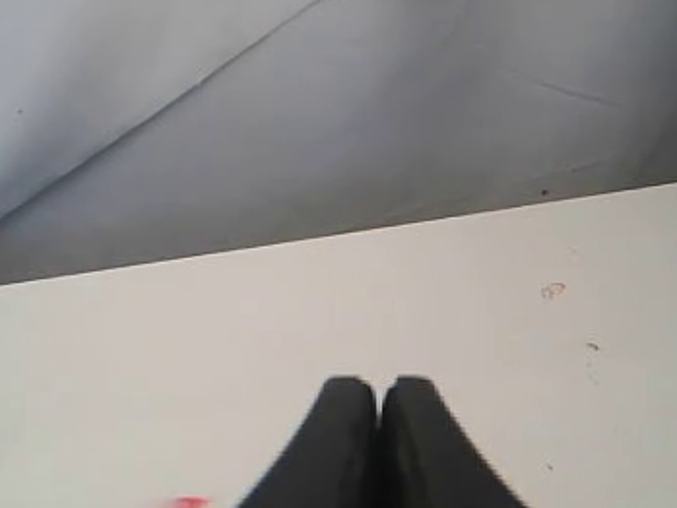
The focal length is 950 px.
### Looking at this photo, what's the depth of the surface at (82,379)? Use m. Answer in a sentence.
I'd estimate 0.598 m.

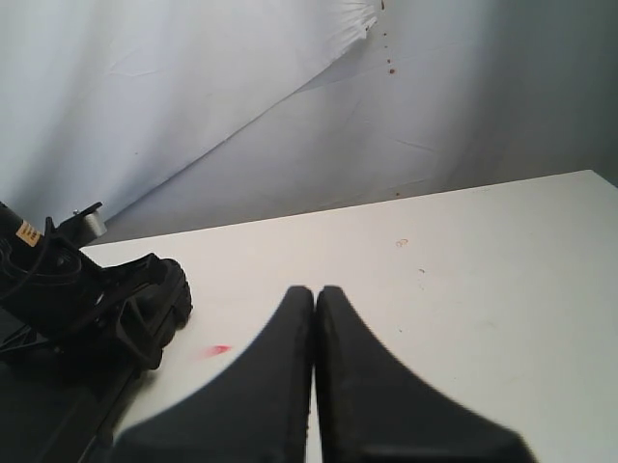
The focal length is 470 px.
### Looking at this photo, what's the depth of the surface at (83,103)? Use m. Answer in a sentence.
I'd estimate 0.920 m.

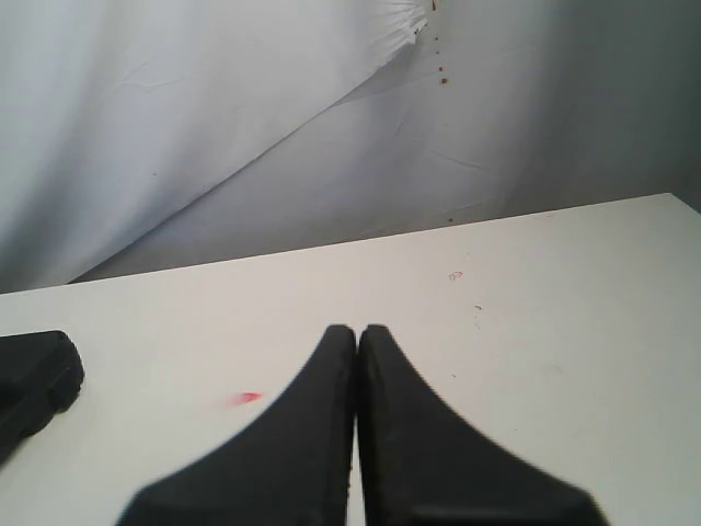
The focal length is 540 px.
### Looking at this photo, what's the depth of the surface at (287,82)? Use m. Answer in a sentence.
I'd estimate 0.889 m.

